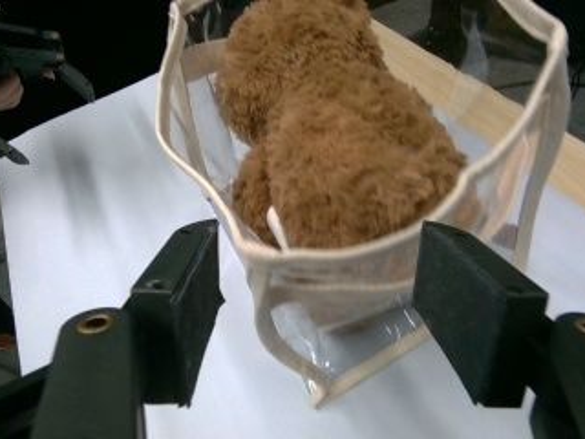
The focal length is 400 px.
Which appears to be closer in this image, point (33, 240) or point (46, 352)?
point (46, 352)

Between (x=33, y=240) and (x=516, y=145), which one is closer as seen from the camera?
(x=516, y=145)

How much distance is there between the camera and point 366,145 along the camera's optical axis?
20.9 cm

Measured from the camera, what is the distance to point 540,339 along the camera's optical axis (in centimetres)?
7.1

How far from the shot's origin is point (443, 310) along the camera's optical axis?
90 millimetres

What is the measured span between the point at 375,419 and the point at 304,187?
18.1cm

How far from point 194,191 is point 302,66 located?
8.94 inches

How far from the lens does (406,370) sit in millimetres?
302

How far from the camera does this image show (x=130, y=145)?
0.511m

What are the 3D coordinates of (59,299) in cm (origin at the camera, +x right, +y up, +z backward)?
(-23.3, -7.9, -38.7)

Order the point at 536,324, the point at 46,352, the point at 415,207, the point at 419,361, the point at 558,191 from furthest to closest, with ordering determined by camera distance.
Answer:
1. the point at 558,191
2. the point at 46,352
3. the point at 419,361
4. the point at 415,207
5. the point at 536,324

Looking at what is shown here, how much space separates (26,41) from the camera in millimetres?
378

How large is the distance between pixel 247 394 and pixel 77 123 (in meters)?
0.454

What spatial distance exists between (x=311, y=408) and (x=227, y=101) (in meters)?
0.241

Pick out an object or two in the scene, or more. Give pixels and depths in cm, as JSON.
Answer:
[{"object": "toy", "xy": [340, 138], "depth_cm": 22.0}, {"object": "bag", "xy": [309, 262], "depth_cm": 14.7}]

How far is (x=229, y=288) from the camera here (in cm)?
37.0

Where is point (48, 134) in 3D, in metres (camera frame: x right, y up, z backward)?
(-0.344, 0.120, -0.545)

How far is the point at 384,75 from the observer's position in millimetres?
250
